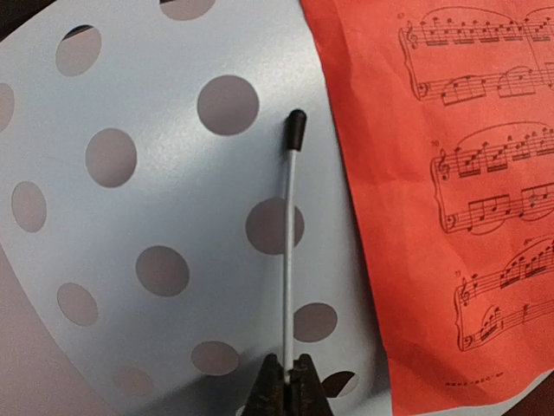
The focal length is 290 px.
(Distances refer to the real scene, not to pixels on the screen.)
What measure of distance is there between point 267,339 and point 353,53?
0.113 m

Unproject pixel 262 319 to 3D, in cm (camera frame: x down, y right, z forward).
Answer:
(4.0, -0.9, 11.0)

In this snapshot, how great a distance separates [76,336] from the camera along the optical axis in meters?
0.101

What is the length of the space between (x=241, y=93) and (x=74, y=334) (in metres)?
0.124

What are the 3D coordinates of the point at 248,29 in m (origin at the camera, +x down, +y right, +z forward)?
(-0.063, -0.012, 0.084)

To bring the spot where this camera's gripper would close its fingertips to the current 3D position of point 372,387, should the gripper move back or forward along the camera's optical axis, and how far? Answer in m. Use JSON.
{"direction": "forward", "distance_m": 0.037}

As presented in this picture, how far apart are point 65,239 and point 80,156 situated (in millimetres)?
33

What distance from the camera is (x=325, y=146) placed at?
0.318 feet

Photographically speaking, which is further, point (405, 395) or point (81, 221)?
point (405, 395)

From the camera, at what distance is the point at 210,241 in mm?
99

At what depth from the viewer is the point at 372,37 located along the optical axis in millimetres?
85

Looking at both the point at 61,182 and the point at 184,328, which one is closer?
the point at 61,182

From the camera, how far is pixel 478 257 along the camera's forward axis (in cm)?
9.9

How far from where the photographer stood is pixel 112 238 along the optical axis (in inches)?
3.65

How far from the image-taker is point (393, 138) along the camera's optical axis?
3.60 inches

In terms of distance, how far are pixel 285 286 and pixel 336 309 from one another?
1.48 inches

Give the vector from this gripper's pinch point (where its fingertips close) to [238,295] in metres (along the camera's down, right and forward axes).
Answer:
(-0.023, -0.018, 0.013)

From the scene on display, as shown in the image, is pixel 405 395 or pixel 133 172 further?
pixel 405 395

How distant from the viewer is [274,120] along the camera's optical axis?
9.3 centimetres

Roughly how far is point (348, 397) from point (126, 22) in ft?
0.631

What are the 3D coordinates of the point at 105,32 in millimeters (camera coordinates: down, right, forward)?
(-66, -64, 76)

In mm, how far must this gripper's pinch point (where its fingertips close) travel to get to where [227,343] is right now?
31

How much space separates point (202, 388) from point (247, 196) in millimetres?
92

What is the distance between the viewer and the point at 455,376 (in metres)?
0.105

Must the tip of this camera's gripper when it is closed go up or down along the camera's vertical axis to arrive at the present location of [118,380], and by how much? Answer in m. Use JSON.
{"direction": "down", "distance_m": 0.026}
